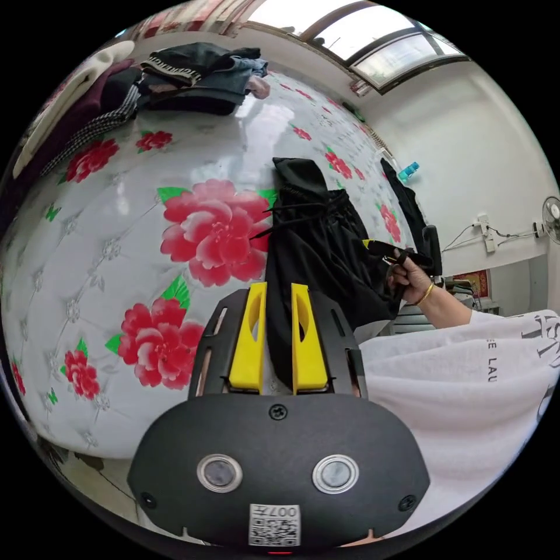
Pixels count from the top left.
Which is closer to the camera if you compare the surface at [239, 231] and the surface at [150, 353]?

The surface at [150, 353]

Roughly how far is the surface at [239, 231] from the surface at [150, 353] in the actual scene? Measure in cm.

26.2 centimeters

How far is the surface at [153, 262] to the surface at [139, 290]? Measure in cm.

5.1 centimeters

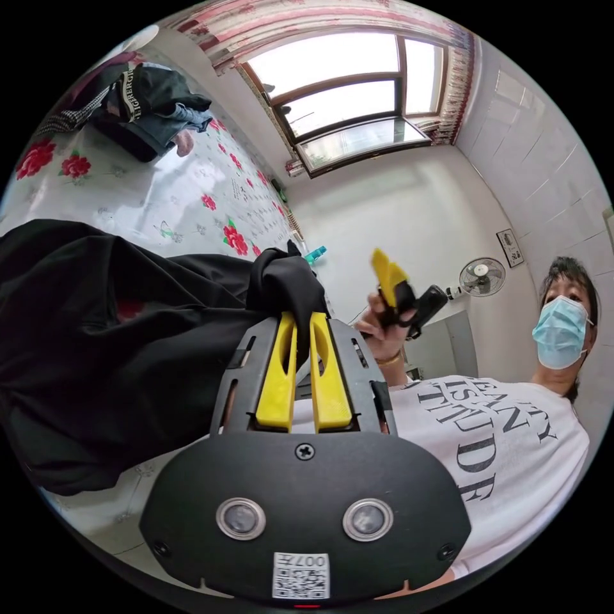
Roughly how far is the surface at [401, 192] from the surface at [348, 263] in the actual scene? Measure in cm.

122.0 centimeters

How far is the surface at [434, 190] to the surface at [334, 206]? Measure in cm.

139.0 centimeters

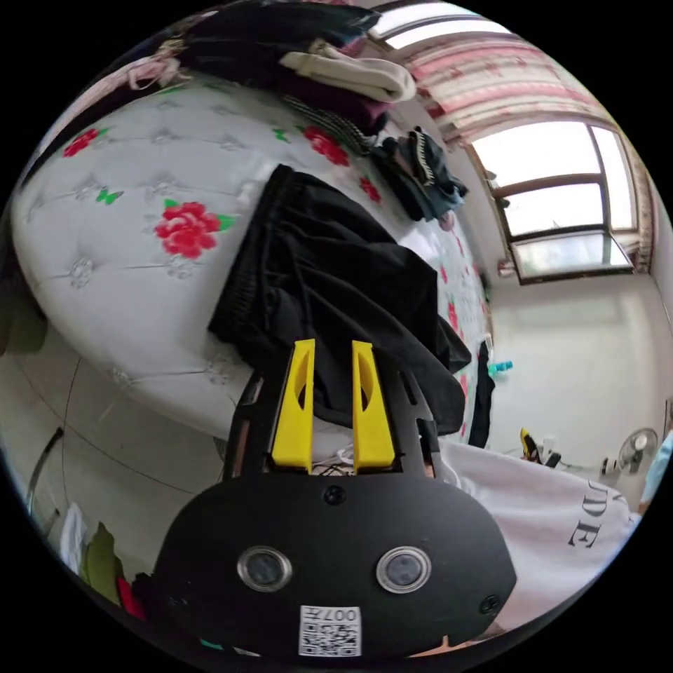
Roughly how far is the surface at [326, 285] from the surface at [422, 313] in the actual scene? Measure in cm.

25.8 centimeters

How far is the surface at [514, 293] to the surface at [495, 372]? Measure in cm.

113.4 centimeters

